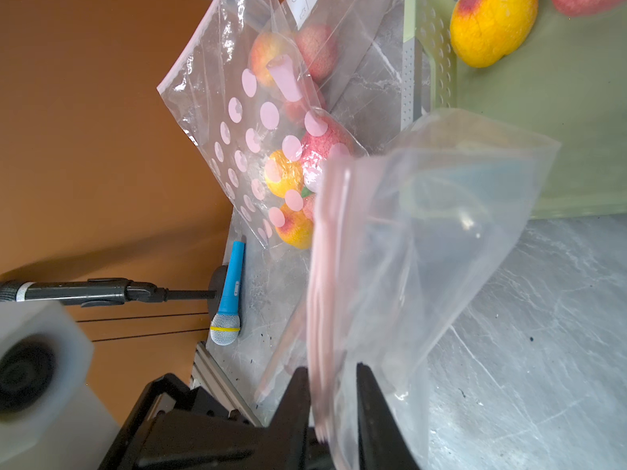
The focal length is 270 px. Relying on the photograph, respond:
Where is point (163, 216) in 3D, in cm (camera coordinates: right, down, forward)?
(-30.4, -3.5, 57.2)

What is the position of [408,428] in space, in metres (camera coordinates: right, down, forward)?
(0.093, 0.176, 0.260)

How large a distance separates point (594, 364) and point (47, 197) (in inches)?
27.60

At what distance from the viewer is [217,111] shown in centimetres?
36.5

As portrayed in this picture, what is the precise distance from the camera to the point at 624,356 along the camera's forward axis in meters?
0.160

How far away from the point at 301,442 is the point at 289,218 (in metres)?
0.283

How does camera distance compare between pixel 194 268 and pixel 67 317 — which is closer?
pixel 67 317

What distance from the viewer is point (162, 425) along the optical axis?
12.4 centimetres

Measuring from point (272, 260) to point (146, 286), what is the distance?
0.198 m

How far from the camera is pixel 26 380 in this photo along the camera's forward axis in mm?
92

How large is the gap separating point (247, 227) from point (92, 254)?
0.270m

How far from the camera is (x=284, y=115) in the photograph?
28.5 centimetres

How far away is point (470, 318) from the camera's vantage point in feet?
0.755

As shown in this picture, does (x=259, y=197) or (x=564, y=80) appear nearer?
(x=564, y=80)

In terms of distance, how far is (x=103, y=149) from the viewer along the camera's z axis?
50.0cm

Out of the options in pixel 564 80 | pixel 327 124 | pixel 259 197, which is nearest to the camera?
pixel 564 80

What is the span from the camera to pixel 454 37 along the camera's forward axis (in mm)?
222

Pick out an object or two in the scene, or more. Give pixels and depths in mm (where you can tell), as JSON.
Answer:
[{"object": "blurred strip", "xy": [323, 285]}, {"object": "blue toy microphone", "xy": [229, 293], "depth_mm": 517}]
